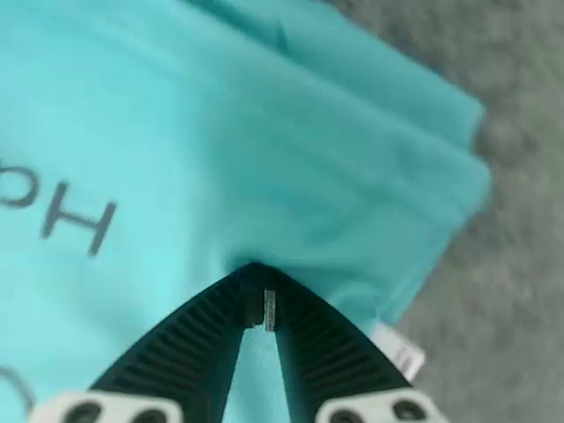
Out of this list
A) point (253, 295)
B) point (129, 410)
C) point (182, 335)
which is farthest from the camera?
point (253, 295)

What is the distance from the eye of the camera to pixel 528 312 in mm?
137

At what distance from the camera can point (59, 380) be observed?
0.14m

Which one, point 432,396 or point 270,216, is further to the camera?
point 432,396

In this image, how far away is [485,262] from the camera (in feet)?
0.43

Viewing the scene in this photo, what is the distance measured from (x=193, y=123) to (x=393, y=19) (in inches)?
2.44

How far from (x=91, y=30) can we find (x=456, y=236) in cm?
12.1

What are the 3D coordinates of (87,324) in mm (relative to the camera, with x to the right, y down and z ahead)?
(-69, 38, 136)

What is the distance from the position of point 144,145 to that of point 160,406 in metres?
0.07

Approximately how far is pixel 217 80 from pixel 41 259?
82 mm

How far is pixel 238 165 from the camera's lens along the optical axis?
11.8cm

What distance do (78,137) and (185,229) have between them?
40 mm

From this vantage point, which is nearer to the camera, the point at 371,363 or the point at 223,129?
the point at 371,363

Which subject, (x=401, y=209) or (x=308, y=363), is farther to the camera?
(x=401, y=209)

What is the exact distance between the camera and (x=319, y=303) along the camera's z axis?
11.0 cm

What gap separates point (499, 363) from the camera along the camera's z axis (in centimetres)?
14.6

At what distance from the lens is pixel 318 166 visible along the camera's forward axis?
0.12 metres

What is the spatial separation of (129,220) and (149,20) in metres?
0.06

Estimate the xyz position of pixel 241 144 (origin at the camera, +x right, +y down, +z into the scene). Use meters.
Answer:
(-0.014, -0.020, 0.116)

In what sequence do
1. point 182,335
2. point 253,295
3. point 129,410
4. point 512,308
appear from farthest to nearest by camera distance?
1. point 512,308
2. point 253,295
3. point 182,335
4. point 129,410

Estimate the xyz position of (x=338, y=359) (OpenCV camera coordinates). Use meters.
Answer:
(0.011, 0.034, 0.091)

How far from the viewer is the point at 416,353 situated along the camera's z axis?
0.476 ft

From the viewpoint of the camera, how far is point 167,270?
0.13 meters
